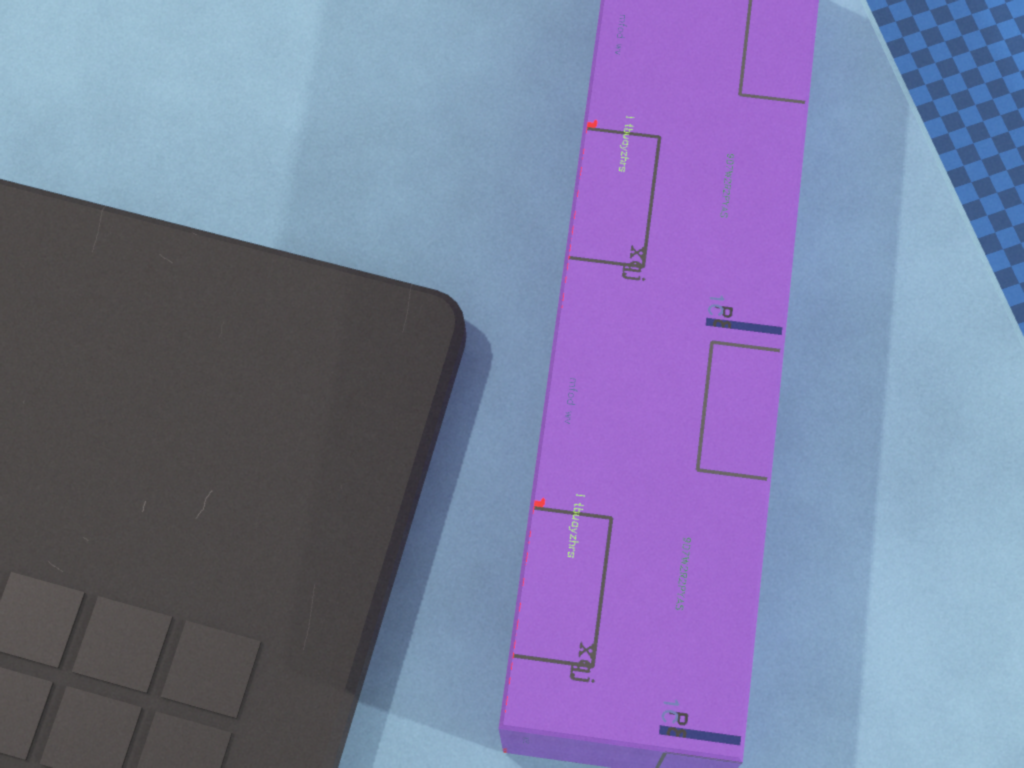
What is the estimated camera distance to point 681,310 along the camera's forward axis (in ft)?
1.186

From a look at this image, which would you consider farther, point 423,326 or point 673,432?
point 423,326

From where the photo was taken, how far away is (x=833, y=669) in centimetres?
38.0

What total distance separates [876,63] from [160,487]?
7.42 inches

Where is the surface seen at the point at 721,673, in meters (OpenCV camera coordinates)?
(0.039, 0.054, 0.339)

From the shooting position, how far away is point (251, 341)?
0.391m

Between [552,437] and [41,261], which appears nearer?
[552,437]

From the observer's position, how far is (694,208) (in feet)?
1.207

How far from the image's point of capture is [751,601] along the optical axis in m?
0.343

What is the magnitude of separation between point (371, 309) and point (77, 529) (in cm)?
7.7

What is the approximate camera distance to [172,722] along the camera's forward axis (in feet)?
1.200

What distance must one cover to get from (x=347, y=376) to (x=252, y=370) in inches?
0.80

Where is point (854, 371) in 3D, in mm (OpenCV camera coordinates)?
(75, -3, 399)

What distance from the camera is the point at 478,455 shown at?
0.395m

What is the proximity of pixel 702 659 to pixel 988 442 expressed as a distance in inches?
3.71

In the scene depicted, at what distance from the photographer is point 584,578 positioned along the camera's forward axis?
34.5cm

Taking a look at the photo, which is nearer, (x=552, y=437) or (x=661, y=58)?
(x=552, y=437)

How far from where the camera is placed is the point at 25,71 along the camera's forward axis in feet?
1.395

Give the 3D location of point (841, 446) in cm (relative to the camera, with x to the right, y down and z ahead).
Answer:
(7.1, 1.3, 39.4)

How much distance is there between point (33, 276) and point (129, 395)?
35 millimetres
